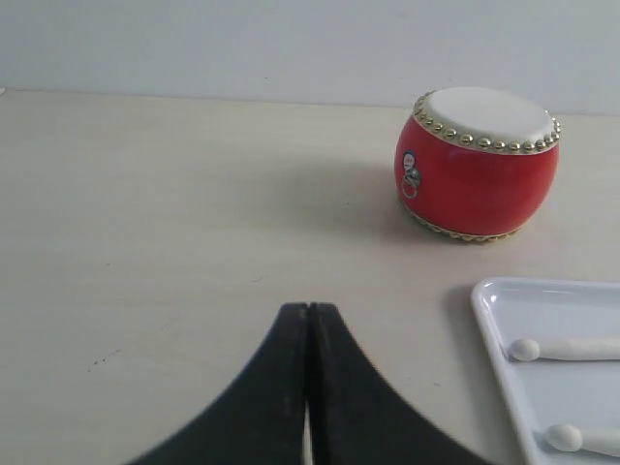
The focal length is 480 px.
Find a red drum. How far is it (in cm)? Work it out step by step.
Position in the image: (478, 166)
Edge pixels: (397, 144), (551, 183)
Apparent size = sqrt((551 - 397)^2 + (183 - 144)^2) = 159 px
Real size ≈ 13.4 cm
Depth = focal length * real size / apparent size = 480 * 13.4 / 159 = 40.5 cm
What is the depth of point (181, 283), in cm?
37.8
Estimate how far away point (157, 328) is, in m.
0.34
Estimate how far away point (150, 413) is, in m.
0.29
